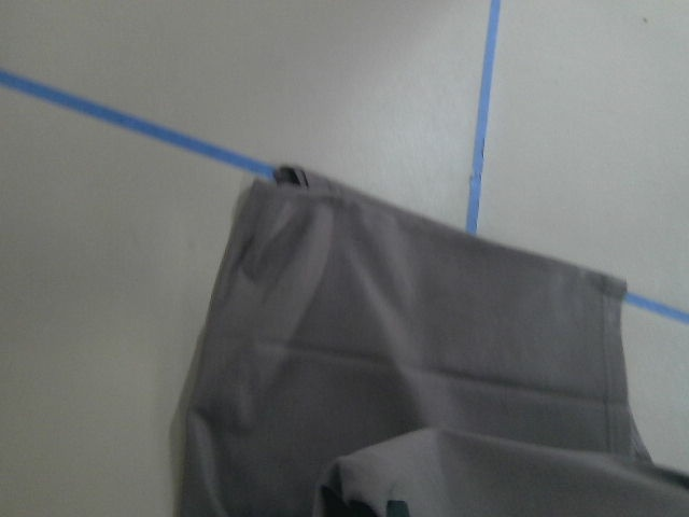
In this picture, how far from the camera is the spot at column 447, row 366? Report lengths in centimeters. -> Looks like 35.6 cm.
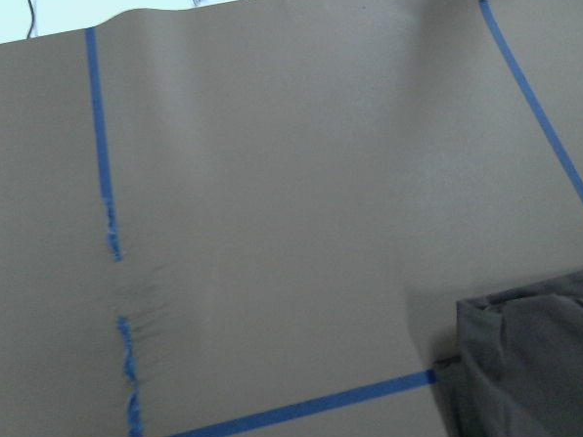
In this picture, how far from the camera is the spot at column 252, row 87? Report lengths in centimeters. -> Looks like 43.5 cm.
